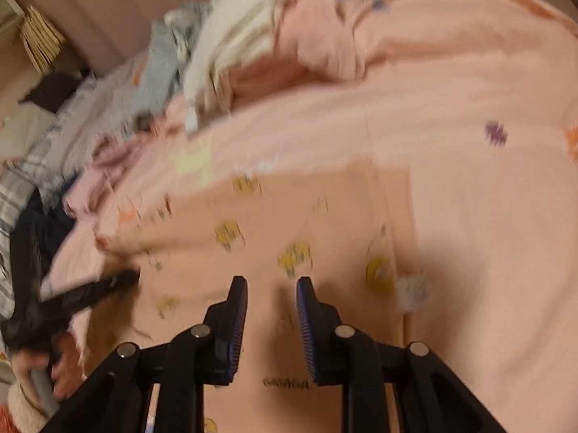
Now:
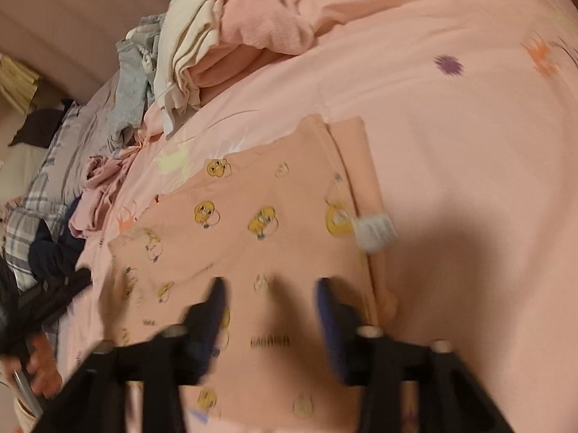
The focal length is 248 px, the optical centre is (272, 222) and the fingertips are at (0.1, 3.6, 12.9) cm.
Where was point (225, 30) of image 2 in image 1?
[283, 41]
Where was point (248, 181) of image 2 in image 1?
[281, 208]
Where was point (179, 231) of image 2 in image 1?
[193, 244]
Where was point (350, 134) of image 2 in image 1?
[396, 185]
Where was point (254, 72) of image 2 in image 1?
[297, 92]
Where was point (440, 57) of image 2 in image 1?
[486, 122]
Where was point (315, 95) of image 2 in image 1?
[362, 133]
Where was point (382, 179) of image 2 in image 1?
[421, 239]
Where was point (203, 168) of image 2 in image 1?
[227, 180]
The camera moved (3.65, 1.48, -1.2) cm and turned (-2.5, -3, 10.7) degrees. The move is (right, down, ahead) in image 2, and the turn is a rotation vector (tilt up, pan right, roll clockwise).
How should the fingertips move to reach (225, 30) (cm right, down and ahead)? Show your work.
Same point in image 1: (283, 41)
Lens distortion: too large to triangulate
Depth by eye ≈ 20.3 cm
Right of the camera ≈ -5.0 cm
Down from the camera ≈ -20.4 cm
From the fingertips = (right, down, depth) - fingertips = (-5.0, -20.4, 20.3) - (0.1, 3.6, 12.9) = (-5.1, -24.0, 7.4) cm
Would the fingertips close on that exact spot? no
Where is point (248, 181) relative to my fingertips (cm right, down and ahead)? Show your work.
Same point in image 1: (281, 208)
Lens distortion: small
Without the rotation = (281, 208) rotated by (2.5, 3, -10.7) degrees = (290, 194)
Shift in x = 290 - 248 = 42 px
Pixels from centre = 290 - 272 = 18 px
Depth = (focal length · move right - pixels from centre · move ahead) / shift = (248 · 3.65 - 18 · (-1.2)) / 42 = (905.2 - (-21.6)) / 42 = 926.8 / 42 = 22.1 cm
Right of the camera = (x - centre x) · depth / focal length = (248 - 272) · 22.1 / 248 = -2.1 cm
Down from the camera = (y - centre y) · depth / focal length = (181 - 222) · 22.1 / 248 = -3.7 cm
From the fingertips = (right, down, depth) - fingertips = (-2.1, -3.7, 22.1) - (0.1, 3.6, 12.9) = (-2.2, -7.3, 9.2) cm
Would the fingertips close on that exact spot? no
